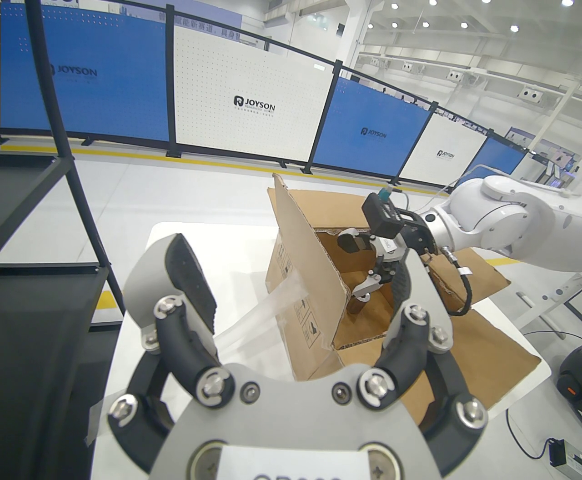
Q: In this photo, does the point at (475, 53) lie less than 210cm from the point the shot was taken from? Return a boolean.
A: false
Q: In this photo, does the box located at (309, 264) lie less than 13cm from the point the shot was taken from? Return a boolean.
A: false
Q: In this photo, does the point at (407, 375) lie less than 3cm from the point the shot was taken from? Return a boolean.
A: false
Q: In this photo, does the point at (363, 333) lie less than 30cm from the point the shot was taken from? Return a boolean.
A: false
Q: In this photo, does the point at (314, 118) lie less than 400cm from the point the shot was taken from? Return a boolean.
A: true
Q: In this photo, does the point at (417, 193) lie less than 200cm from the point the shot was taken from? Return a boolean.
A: false
